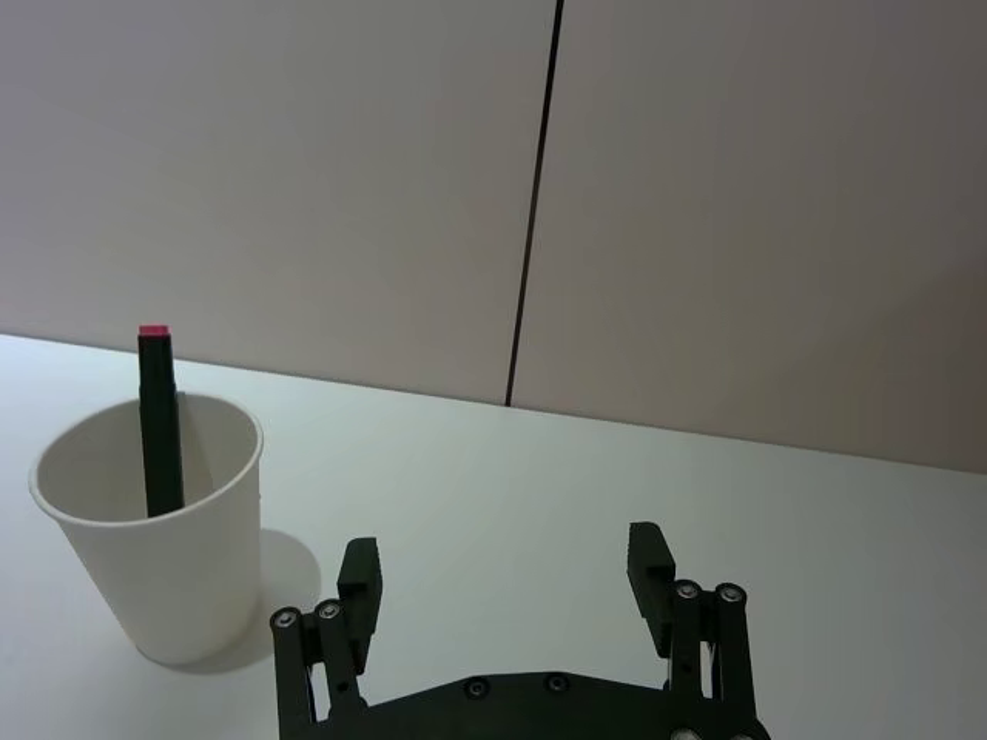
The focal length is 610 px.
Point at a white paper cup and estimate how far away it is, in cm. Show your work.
Location: (176, 574)
Edges: (91, 575), (257, 462)
Span in the image = √((257 − 91)² + (575 − 462)²) = 201 px
Actual span ≈ 8.2 cm
Distance = focal length × actual span / span in the image = 610 × 8.2 / 201 = 24.9 cm
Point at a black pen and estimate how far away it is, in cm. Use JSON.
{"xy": [159, 401], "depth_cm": 28.3}
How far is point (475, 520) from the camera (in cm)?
40.3
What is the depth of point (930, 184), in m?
0.366
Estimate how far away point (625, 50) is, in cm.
35.2
